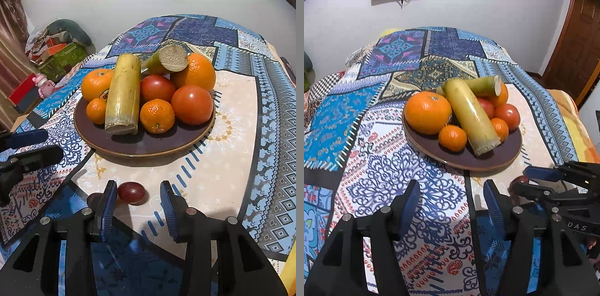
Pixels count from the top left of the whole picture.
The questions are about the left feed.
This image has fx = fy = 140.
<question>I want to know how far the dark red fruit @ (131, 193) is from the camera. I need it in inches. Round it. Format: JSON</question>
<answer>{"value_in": 4}</answer>
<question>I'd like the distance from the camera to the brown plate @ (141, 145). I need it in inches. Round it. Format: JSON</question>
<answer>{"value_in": 6}</answer>
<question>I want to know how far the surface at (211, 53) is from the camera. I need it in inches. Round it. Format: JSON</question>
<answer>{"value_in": 10}</answer>
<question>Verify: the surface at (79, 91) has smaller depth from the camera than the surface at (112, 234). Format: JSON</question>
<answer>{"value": false}</answer>
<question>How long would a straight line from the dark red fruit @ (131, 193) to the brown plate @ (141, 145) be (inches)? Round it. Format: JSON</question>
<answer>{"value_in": 2}</answer>
